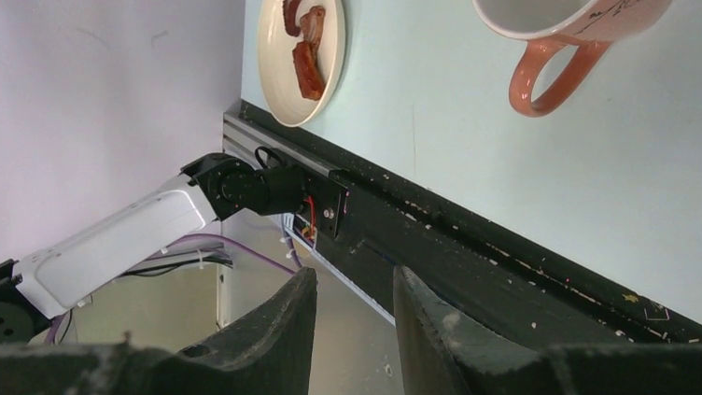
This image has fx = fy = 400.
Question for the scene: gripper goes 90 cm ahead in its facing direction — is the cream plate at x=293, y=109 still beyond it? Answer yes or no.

No

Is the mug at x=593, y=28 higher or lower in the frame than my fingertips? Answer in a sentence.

In the frame, the mug at x=593, y=28 appears higher than the fingertips.

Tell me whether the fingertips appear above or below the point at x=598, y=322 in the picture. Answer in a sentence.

The fingertips appear above the point at x=598, y=322 in the picture.

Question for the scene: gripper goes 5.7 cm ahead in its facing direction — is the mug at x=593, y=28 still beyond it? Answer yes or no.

Yes

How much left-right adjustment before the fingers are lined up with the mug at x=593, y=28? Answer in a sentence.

The side-to-side move that centers the gripper on the mug at x=593, y=28 is 0.112 m right.

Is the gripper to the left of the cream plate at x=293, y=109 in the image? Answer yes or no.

No

